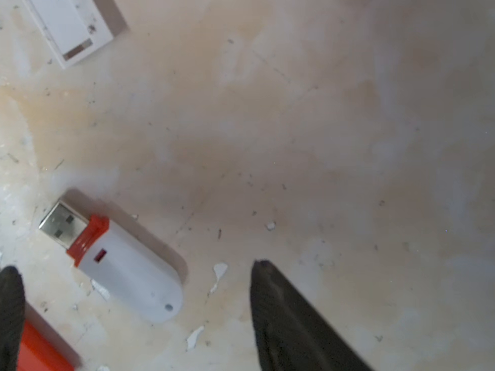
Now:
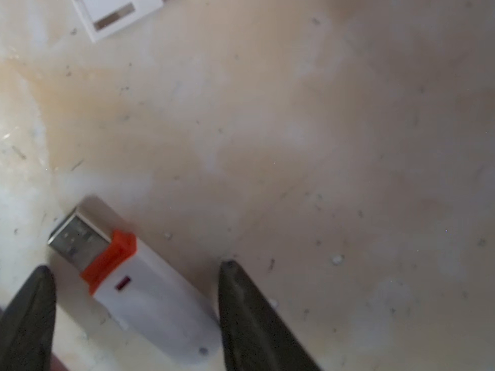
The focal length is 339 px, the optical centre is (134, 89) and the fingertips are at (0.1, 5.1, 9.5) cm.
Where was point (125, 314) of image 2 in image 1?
[105, 284]
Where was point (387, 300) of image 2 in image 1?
[315, 257]
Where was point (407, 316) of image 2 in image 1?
[333, 269]
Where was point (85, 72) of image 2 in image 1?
[60, 92]
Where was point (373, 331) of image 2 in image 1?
[308, 284]
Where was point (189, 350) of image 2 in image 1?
[158, 308]
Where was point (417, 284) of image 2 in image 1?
[337, 241]
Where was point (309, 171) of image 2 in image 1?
[240, 156]
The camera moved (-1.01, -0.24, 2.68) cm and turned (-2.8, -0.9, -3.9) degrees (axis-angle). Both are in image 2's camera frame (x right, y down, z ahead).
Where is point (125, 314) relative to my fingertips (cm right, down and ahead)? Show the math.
Match in image 1: (105, 284)
Lens distortion: small
Corrected for the turn = (105, 284) rotated by (2.8, 0.9, 3.9) degrees = (99, 260)
Shift in y = 260 - 314 = -54 px
Pixels from centre = 260 - 89 = 171 px
Depth = (focal length * move down - pixels from centre * move ahead) / shift = (339 * (-0.24) - 171 * 2.68) / (-54) = (-81.36 - 458.28) / (-54) = -539.64 / (-54) = 10.0 cm
Right of the camera ≈ -0.3 cm
Down from the camera ≈ 6.2 cm
From the fingertips = (right, down, depth) - fingertips = (-0.3, 6.2, 10.0) - (0.1, 5.1, 9.5) = (-0.4, 1.1, 0.5) cm
If I closed now, would that point be between the fingertips? maybe
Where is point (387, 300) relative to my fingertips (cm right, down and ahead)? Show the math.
Match in image 1: (315, 257)
Lens distortion: small
Corrected for the turn = (315, 257) rotated by (2.8, 0.9, 3.9) degrees = (306, 250)
Shift in x = 306 - 387 = -81 px
Pixels from centre = 306 - 134 = 172 px
Depth = (focal length * move right - pixels from centre * move ahead) / shift = (339 * (-1.01) - 172 * 2.68) / (-81) = (-342.39 - 460.96) / (-81) = -803.35 / (-81) = 9.9 cm
Right of the camera ≈ 7.4 cm
Down from the camera ≈ 5.8 cm
From the fingertips = (right, down, depth) - fingertips = (7.4, 5.8, 9.9) - (0.1, 5.1, 9.5) = (7.3, 0.7, 0.4) cm
If I closed now, would that point be between the fingertips? no
